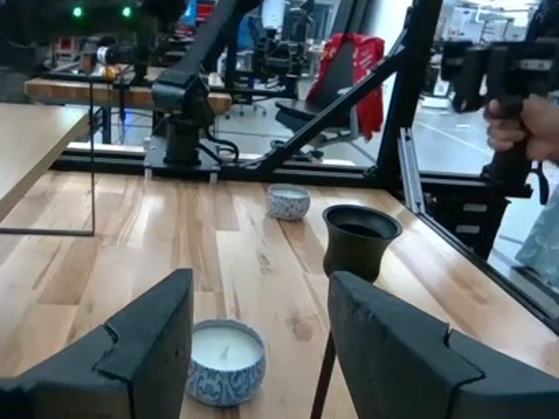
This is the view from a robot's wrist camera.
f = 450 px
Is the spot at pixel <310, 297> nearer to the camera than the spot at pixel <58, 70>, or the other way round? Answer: Should be the spot at pixel <310, 297>.
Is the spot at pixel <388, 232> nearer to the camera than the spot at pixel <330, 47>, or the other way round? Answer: Should be the spot at pixel <388, 232>.
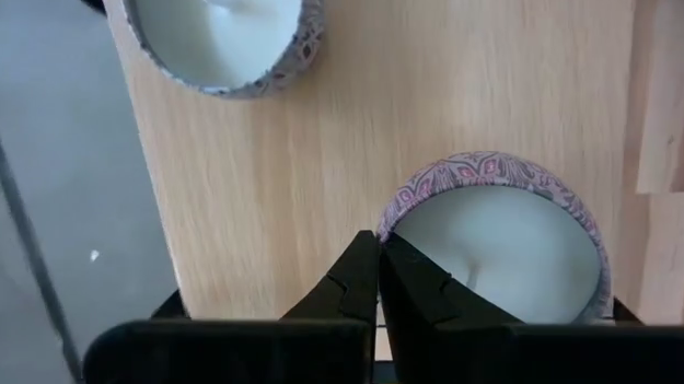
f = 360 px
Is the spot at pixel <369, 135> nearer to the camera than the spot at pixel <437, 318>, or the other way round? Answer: Should be the spot at pixel <437, 318>.
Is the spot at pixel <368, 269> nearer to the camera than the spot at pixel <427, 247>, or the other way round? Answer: Should be the spot at pixel <368, 269>.
